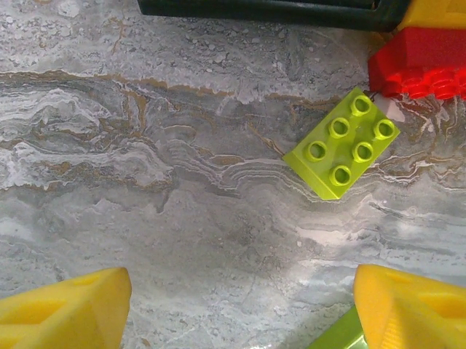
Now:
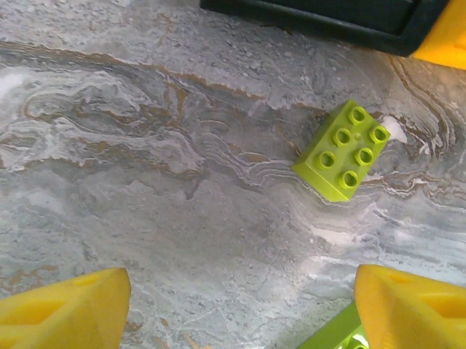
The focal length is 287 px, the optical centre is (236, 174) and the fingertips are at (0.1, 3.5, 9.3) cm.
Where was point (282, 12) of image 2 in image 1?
[238, 2]
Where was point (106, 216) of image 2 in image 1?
[76, 238]
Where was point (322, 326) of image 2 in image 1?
[318, 335]
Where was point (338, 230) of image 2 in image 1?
[330, 229]
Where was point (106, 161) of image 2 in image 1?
[70, 182]
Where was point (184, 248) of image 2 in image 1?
[159, 264]
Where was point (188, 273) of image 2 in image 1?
[166, 290]
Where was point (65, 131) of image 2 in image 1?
[26, 156]
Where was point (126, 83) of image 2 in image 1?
[82, 98]
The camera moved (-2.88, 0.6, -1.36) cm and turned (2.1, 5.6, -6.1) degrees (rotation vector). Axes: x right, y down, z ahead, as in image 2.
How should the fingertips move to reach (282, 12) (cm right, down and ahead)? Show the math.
Same point in image 1: (238, 2)
Lens distortion: small
With the camera's turn undone = (238, 2) rotated by (-2.1, -5.6, 6.1) degrees = (228, 15)
Shift in x = 228 - 282 = -54 px
Pixels from centre = 228 - 236 = -8 px
Depth = (focal length · move right - pixels from centre · move ahead) / shift = (287 · (-2.88) - (-8) · (-1.36)) / (-54) = (-826.56 - 10.88) / (-54) = -837.44 / (-54) = 15.5 cm
Right of the camera ≈ 2.5 cm
Down from the camera ≈ -8.9 cm
From the fingertips = (right, down, depth) - fingertips = (2.5, -8.9, 15.5) - (0.1, 3.5, 9.3) = (2.4, -12.4, 6.2) cm
Between the fingers? no
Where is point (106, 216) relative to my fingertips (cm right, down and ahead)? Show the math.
Same point in image 1: (76, 238)
Lens distortion: small
With the camera's turn undone = (76, 238) rotated by (-2.1, -5.6, 6.1) degrees = (28, 233)
Shift in x = 28 - 106 = -78 px
Pixels from centre = 28 - 236 = -208 px
Depth = (focal length · move right - pixels from centre · move ahead) / shift = (287 · (-2.88) - (-208) · (-1.36)) / (-78) = (-826.56 - 282.88) / (-78) = -1109.44 / (-78) = 14.2 cm
Right of the camera = (x - centre x) · depth / focal length = (106 - 236) · 14.2 / 287 = -6.4 cm
Down from the camera = (y - centre y) · depth / focal length = (216 - 174) · 14.2 / 287 = 2.1 cm
From the fingertips = (right, down, depth) - fingertips = (-6.4, 2.1, 14.2) - (0.1, 3.5, 9.3) = (-6.5, -1.4, 4.9) cm
Between the fingers? no
